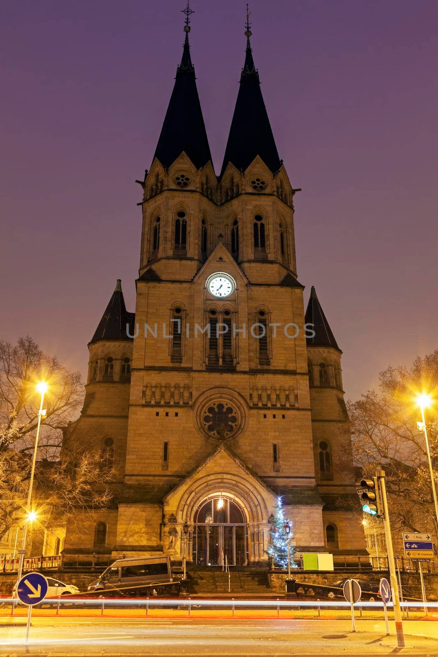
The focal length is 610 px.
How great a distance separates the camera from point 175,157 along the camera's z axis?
166 ft

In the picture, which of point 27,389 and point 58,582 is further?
point 27,389

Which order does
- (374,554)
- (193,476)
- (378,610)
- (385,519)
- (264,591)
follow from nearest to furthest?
(385,519), (378,610), (264,591), (193,476), (374,554)

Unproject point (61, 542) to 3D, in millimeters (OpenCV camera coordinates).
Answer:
(-11636, 15844, 45438)

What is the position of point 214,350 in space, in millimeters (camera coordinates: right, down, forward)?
(-297, 1619, 44438)

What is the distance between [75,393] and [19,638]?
22047 millimetres

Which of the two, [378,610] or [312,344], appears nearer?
[378,610]

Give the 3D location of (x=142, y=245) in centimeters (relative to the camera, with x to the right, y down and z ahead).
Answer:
(-612, -663, 4922)

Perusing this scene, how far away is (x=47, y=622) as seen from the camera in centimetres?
2067

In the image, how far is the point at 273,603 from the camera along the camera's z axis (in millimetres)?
25781

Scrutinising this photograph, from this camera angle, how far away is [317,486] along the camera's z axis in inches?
1682

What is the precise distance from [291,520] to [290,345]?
12.4 m

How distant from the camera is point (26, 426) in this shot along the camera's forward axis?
35.3 metres

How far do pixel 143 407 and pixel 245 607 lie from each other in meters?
17.2

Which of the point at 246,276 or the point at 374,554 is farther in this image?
the point at 374,554

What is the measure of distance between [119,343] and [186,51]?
30.8 meters

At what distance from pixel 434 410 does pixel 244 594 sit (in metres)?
14.1

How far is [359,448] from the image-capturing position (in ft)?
117

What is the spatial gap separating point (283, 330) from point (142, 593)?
21.7m

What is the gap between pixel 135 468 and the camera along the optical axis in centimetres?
3991

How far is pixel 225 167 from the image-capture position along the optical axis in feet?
172

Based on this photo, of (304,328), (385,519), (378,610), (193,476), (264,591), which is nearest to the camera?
(385,519)

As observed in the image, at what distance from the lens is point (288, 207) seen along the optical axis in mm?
51469
